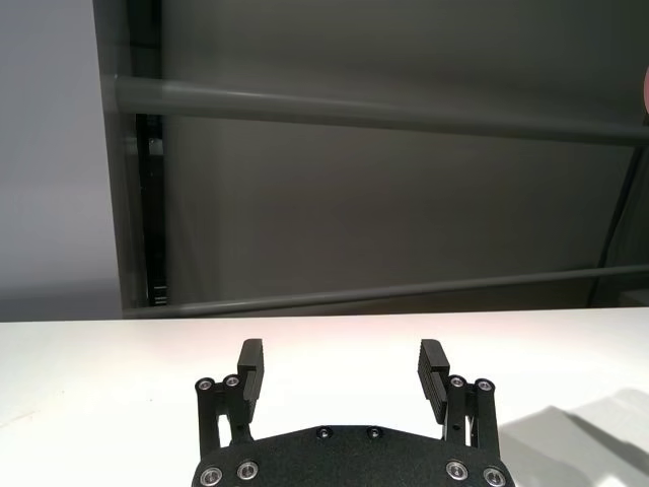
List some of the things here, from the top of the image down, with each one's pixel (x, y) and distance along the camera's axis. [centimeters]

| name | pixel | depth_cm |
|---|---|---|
| gray metal pipe | [143, 95] | 52.4 |
| gray metal pipe | [334, 297] | 80.0 |

